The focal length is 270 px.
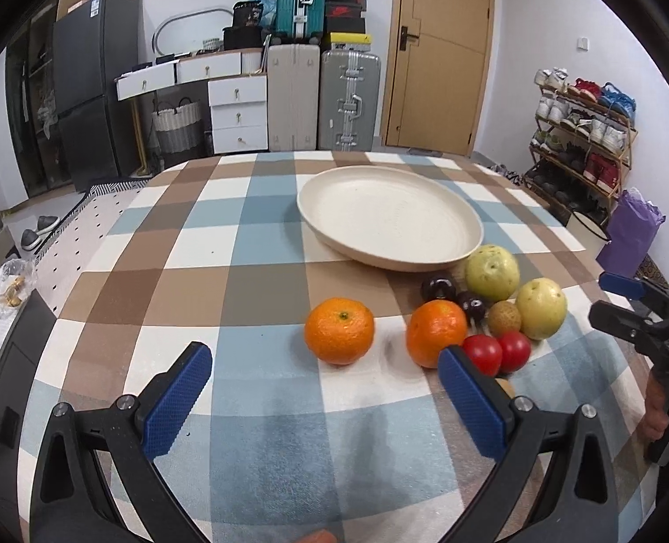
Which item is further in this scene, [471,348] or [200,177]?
[200,177]

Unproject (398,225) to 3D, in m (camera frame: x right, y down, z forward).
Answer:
(0.069, -0.048, 0.281)

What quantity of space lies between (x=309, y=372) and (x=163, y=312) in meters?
0.121

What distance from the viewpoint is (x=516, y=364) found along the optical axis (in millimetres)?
143

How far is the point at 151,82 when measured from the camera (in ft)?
3.373

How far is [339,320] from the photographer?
0.483ft

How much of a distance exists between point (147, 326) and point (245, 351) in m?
0.083

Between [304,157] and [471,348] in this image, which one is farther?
[304,157]

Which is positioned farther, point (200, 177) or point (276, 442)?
point (200, 177)

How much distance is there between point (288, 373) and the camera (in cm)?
15.6

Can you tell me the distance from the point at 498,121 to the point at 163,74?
263.7cm

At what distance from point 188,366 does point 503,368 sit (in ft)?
0.589

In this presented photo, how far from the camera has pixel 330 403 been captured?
0.143 m

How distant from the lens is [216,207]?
0.967 feet

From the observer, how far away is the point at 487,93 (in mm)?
1849

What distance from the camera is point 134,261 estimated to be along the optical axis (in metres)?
0.215

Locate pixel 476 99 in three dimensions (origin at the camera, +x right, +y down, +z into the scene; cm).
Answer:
(135.8, -159.6, 191.2)
